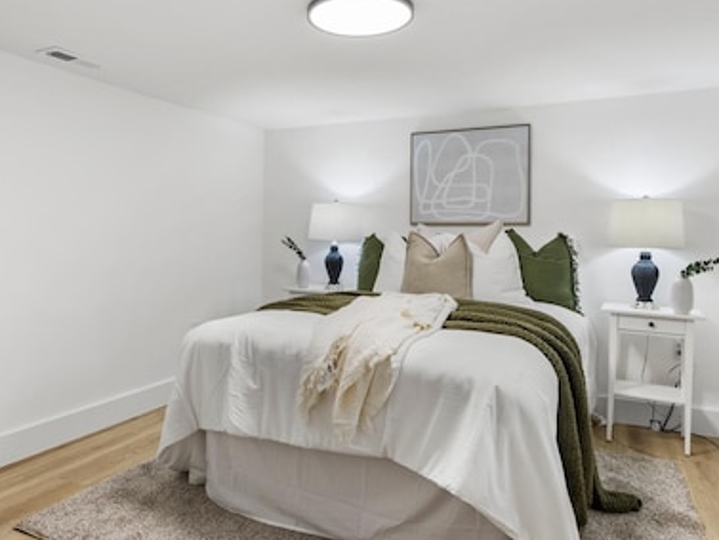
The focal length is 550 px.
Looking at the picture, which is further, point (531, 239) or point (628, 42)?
point (531, 239)

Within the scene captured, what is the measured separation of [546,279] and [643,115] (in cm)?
131

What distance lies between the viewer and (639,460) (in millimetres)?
3136

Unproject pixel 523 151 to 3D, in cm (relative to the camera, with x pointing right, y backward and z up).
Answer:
(120, -404, 88)

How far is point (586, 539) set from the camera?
90.2 inches

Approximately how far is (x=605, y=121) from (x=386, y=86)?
1554 mm

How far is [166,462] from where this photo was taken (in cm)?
274

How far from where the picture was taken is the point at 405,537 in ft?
7.05

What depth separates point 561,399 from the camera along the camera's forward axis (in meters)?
2.22

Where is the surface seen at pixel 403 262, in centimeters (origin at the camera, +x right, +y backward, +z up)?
(29, -371, 6)

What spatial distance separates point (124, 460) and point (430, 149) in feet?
9.97

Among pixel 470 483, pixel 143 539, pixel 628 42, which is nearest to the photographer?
pixel 470 483

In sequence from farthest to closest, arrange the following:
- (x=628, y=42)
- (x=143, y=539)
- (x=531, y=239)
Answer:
(x=531, y=239)
(x=628, y=42)
(x=143, y=539)

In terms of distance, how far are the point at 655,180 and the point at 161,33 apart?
320cm

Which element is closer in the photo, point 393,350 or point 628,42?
point 393,350

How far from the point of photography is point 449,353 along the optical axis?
6.88ft

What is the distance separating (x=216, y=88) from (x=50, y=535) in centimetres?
272

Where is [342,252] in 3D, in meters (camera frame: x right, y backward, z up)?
(-0.16, -4.75, 0.16)

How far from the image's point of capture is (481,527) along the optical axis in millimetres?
2037

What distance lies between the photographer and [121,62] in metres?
3.05

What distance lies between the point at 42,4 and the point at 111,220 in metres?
1.52

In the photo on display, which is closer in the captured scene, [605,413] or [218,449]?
[218,449]

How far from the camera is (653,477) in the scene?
2.91 m
